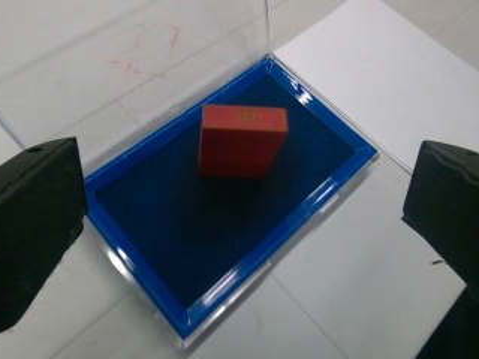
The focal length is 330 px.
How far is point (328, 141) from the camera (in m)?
0.169
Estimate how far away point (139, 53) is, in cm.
20.3
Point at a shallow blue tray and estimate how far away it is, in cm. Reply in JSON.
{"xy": [132, 217], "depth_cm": 14.6}
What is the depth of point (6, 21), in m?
0.203
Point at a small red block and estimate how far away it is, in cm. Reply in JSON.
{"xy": [243, 138], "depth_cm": 12.6}
